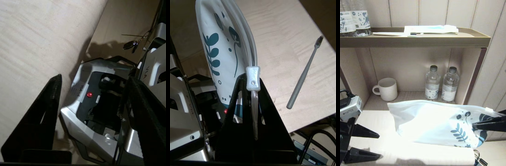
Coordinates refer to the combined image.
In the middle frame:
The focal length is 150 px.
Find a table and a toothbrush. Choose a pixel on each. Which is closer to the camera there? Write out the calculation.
Table: at (283, 34), depth ≈ 35.0 cm
Toothbrush: at (304, 73), depth ≈ 31.5 cm
Comparison: 31.5 < 35.0
Closer: toothbrush
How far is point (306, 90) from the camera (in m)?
0.309
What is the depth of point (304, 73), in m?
0.316
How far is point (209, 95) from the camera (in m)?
0.891
